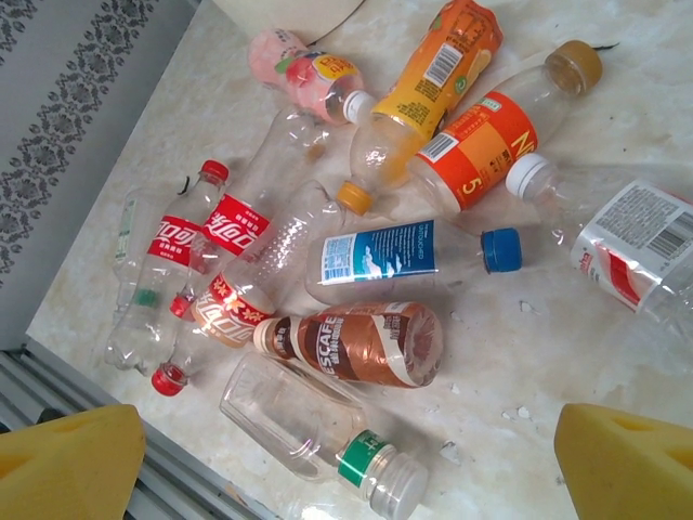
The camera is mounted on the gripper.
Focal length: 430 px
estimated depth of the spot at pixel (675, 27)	325 mm
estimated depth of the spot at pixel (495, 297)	317 mm
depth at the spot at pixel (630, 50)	336 mm
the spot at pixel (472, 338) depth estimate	314 mm
